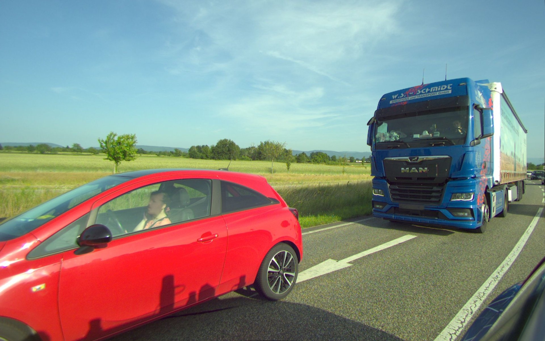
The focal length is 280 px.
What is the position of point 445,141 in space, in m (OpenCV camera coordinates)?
(4.03, -0.56, 6.45)

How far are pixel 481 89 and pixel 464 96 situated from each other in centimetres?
118

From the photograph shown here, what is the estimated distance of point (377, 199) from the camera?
25.2ft

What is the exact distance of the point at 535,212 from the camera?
10.1m

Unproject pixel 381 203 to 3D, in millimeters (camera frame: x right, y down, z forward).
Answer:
(3053, 947, 7647)

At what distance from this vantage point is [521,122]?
13503mm

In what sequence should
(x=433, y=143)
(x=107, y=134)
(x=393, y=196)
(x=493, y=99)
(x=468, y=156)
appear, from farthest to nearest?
(x=107, y=134) > (x=493, y=99) > (x=393, y=196) > (x=433, y=143) > (x=468, y=156)

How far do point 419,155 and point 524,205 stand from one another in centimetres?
926

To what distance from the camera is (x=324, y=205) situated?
1140 centimetres

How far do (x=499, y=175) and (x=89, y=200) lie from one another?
9974mm

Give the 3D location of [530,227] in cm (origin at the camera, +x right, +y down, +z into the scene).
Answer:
(686, 152, 738)

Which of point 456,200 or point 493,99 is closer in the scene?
point 456,200

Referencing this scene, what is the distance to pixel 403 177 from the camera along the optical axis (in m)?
7.17

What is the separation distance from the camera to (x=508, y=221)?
8.25m

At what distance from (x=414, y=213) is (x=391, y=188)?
805mm

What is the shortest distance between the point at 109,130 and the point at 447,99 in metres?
25.6

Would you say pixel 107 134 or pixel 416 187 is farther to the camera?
pixel 107 134

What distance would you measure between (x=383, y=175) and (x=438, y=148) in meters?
1.54

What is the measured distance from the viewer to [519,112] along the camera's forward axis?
12.3m

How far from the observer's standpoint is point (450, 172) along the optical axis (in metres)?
6.42

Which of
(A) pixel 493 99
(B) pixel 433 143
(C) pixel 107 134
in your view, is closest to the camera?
(B) pixel 433 143

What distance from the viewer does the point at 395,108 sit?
7.51 m

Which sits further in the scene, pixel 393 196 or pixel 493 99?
pixel 493 99
